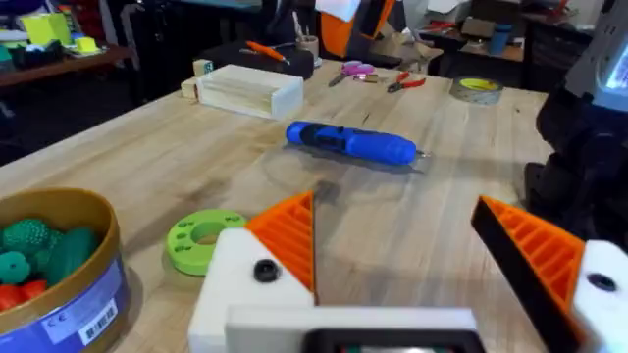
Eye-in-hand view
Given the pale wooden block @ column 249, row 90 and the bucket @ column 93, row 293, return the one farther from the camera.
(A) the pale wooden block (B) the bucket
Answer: A
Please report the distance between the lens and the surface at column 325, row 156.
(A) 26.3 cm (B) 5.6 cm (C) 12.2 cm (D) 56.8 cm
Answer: D
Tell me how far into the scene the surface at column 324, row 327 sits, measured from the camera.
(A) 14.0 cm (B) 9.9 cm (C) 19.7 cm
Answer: B
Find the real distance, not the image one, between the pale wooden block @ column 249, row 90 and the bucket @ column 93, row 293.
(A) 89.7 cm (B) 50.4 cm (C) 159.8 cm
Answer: B
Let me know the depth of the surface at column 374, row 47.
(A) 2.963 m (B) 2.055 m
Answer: B
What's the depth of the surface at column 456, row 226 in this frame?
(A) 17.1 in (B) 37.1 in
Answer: A
